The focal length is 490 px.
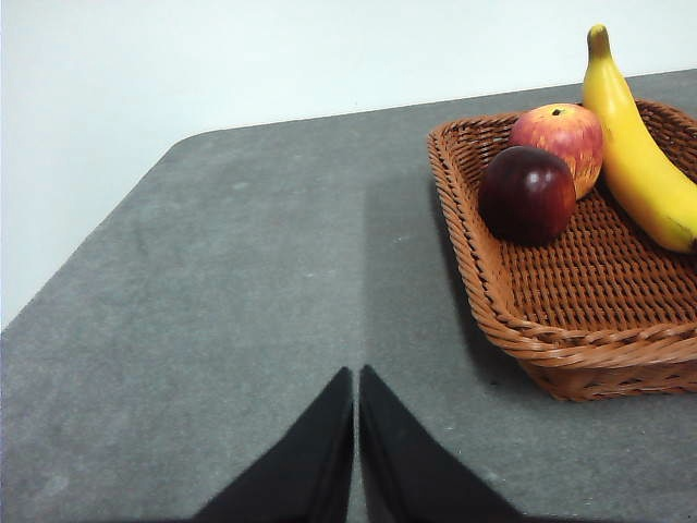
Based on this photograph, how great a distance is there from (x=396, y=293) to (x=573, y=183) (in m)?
0.141

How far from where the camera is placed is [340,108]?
27.65 inches

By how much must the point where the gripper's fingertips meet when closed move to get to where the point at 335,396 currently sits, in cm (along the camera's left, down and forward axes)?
(0.5, -0.2, -1.9)

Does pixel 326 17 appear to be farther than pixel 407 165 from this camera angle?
Yes

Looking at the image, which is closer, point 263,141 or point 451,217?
point 451,217

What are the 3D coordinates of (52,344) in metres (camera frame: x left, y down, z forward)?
(0.214, 0.058, 0.350)

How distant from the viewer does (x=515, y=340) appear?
217mm

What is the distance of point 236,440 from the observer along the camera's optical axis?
0.851 feet

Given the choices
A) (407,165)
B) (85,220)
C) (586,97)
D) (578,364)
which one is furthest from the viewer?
(85,220)

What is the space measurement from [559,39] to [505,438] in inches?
23.47

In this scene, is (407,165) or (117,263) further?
(407,165)

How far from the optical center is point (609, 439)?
23.1 centimetres

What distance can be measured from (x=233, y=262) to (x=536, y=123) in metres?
0.260

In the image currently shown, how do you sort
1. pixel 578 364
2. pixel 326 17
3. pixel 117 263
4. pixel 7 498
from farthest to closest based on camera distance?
pixel 326 17
pixel 117 263
pixel 7 498
pixel 578 364

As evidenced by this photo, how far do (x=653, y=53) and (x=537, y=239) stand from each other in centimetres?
50.6

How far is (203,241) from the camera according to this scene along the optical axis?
0.447m

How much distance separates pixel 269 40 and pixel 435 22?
8.56 inches

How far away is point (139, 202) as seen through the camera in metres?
0.550

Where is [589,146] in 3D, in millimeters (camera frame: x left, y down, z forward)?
(-167, -83, 356)

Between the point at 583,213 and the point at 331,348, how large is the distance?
219mm

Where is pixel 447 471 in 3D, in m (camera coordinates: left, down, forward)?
(-0.014, 0.032, 0.076)

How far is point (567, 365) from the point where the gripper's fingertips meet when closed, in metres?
0.122

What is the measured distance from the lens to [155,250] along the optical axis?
1.461 ft

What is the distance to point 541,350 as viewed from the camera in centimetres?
21.2

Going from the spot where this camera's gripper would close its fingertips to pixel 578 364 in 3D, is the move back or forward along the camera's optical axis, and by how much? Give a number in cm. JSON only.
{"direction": "forward", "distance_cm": 8.3}

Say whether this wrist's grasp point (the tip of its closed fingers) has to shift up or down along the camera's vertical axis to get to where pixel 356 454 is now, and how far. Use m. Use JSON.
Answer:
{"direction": "down", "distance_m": 0.065}

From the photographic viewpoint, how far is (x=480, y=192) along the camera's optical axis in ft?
1.155
